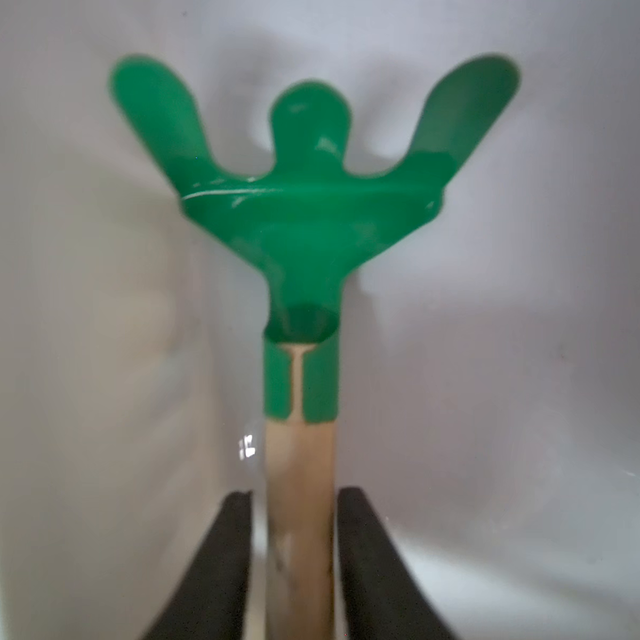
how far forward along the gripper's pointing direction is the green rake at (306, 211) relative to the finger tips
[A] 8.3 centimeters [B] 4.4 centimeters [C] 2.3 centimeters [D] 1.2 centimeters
C
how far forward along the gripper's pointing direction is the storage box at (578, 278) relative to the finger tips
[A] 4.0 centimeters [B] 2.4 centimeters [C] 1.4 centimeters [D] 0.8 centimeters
B
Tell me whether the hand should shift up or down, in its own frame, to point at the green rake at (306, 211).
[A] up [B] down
A
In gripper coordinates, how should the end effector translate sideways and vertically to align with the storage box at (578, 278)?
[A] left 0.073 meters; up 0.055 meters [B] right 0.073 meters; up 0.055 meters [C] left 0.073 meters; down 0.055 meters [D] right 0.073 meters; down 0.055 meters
B
